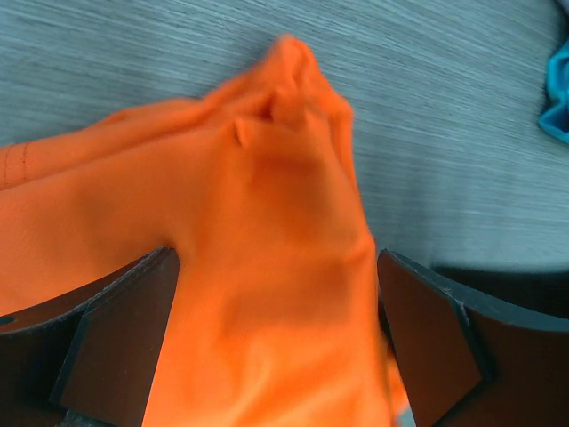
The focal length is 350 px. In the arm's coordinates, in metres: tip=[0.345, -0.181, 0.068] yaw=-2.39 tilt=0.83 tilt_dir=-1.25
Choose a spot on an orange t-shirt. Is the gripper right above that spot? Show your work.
Orange t-shirt: pixel (236, 178)
Where the gripper would land: (249, 241)
Offset right in the image ≈ -0.007 m
Offset up in the image ≈ 0.032 m
Image right, in the arm's axes = (cos(yaw), sin(yaw)) = (cos(-2.39), sin(-2.39)) = (-0.731, -0.683)
Image up, in the arm's axes = (-sin(yaw), cos(yaw)) = (0.683, -0.731)
Move = offset right × image right + offset up × image up = -0.007 × (-0.731, -0.683) + 0.032 × (0.683, -0.731) = (0.027, -0.019) m
Target = tip + move = (0.345, -0.181) + (0.027, -0.019) = (0.372, -0.200) m
Length of the move = √(0.027² + (-0.019)²) = 0.033 m
Lined up (within 0.02 m)? 0.033 ≥ 0.02, so no
